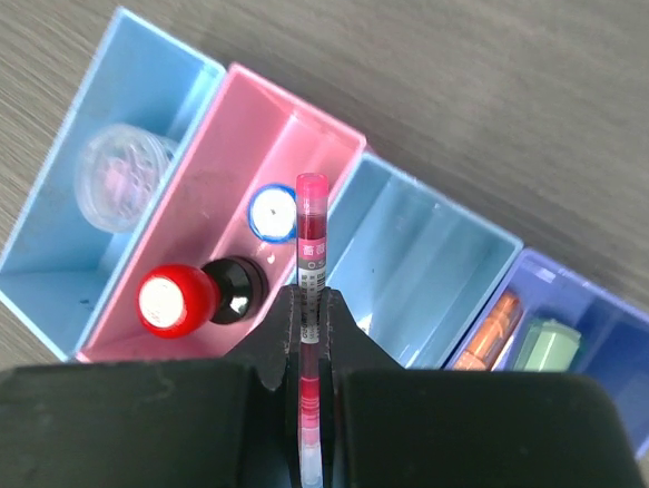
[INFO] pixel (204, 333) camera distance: 28.1 cm
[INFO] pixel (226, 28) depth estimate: 27.7 cm
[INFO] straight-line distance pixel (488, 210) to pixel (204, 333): 18.8 cm
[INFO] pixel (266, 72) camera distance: 27.0 cm
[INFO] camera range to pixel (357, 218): 23.7 cm
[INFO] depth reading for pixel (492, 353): 22.0 cm
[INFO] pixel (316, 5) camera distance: 26.1 cm
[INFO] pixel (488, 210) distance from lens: 23.6 cm
